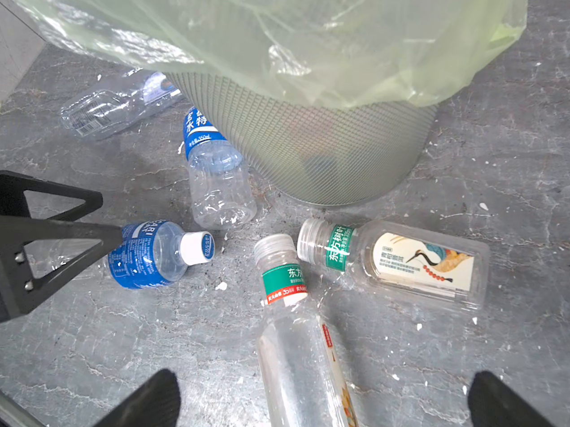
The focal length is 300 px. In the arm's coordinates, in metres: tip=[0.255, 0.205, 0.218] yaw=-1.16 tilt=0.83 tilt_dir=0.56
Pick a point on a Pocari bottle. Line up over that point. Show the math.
Pocari bottle: pixel (152, 259)
Spot straight below the gripper: (359, 348)
Error right in the picture ≈ -0.189 m
Error up in the picture ≈ 0.076 m
Picture right, in the arm's axes = (cos(yaw), sin(yaw)) = (cos(-1.16), sin(-1.16)) = (0.399, -0.917)
Picture up, in the arm's axes = (-sin(yaw), cos(yaw)) = (0.917, 0.399)
Move = error right · picture right + error up · picture up = -0.189 · (0.399, -0.917) + 0.076 · (0.917, 0.399) = (-0.006, 0.204) m
Target = tip + move = (0.255, 0.205) + (-0.006, 0.204) = (0.249, 0.409) m
Distance to move = √((-0.006)² + 0.204²) = 0.204 m
Lined up already (within 0.02 m)? 0.204 ≥ 0.02, so no
